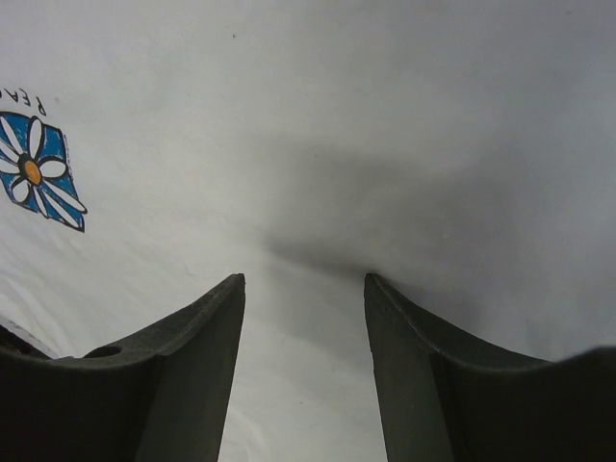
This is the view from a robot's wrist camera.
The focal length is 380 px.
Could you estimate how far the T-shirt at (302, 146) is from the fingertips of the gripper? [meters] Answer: 0.053 m
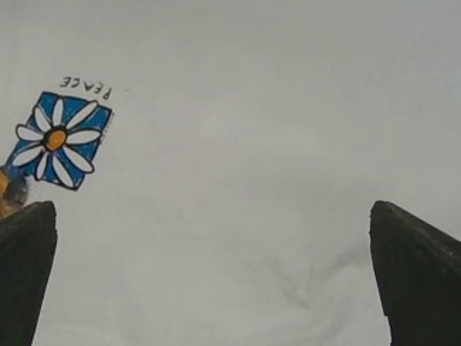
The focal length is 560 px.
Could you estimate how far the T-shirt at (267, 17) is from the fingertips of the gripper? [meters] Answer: 0.275 m
